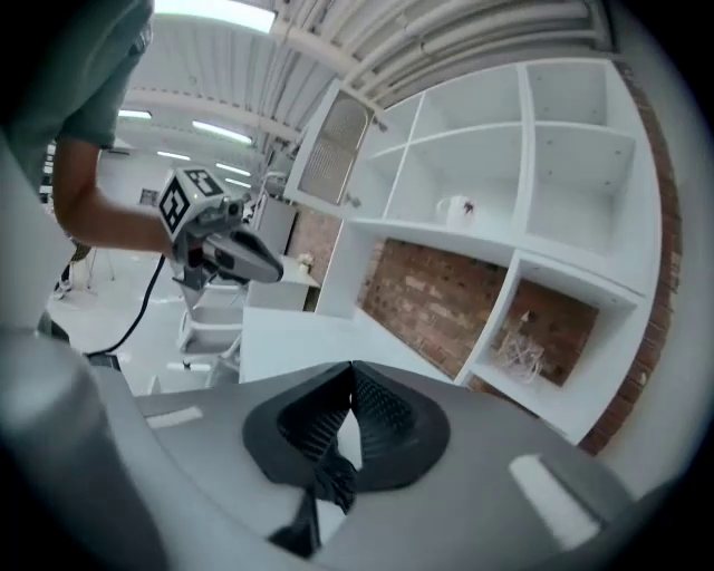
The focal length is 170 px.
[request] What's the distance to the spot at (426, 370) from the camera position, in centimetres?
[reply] 57.5
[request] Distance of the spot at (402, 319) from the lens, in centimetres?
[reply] 80.6
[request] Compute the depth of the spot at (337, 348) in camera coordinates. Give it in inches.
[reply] 26.1
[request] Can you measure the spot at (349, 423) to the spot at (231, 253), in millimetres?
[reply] 449
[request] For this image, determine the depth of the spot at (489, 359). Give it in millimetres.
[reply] 302
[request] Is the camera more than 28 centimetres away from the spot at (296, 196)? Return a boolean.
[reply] true
